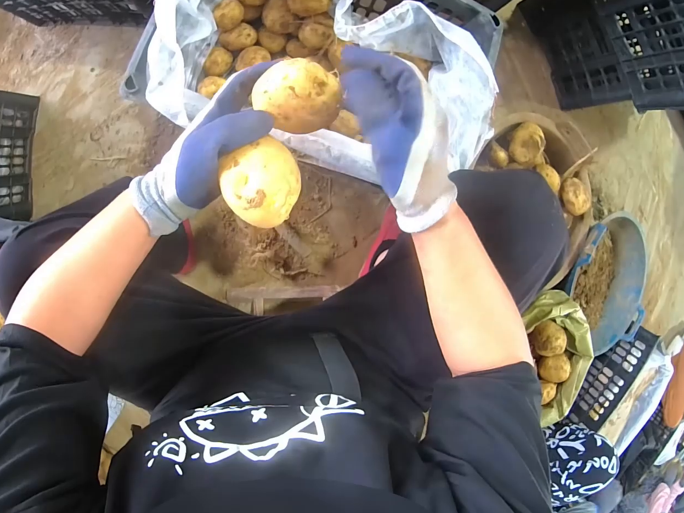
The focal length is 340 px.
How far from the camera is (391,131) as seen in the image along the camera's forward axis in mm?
227

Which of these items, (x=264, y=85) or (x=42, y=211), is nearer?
(x=264, y=85)

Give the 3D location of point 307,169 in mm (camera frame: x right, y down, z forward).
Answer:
(-70, -181, 684)

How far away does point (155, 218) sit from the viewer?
0.253m

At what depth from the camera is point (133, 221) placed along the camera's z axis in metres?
0.240

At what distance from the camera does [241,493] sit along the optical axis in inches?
7.06

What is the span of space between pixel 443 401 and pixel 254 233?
1.719 feet

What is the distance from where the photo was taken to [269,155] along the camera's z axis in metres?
0.240

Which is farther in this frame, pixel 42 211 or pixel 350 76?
pixel 42 211

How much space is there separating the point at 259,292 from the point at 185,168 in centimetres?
51.0

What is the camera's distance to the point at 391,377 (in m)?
0.415

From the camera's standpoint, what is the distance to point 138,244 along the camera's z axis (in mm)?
254

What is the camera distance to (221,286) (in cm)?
71.6

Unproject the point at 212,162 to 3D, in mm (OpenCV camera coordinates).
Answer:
(-95, -71, 230)

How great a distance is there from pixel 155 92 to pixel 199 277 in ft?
1.478

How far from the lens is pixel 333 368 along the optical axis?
36.5cm

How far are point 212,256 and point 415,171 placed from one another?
0.575 m

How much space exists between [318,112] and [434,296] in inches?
7.91

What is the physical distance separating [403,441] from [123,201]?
0.312 metres

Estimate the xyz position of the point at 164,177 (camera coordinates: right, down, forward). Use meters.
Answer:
(-0.140, -0.064, 0.238)
